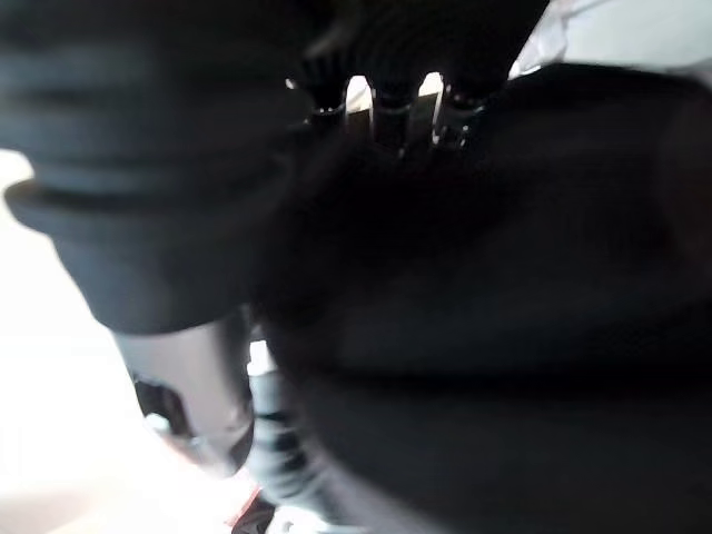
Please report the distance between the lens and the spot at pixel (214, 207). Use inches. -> 2.9 inches.
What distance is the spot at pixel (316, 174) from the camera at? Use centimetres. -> 12.8 centimetres.
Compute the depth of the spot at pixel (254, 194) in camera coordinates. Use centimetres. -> 7.4 centimetres.
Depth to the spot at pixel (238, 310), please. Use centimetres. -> 9.7 centimetres.
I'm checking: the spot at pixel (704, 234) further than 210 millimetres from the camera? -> No.
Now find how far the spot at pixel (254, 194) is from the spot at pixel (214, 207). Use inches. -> 0.3 inches.
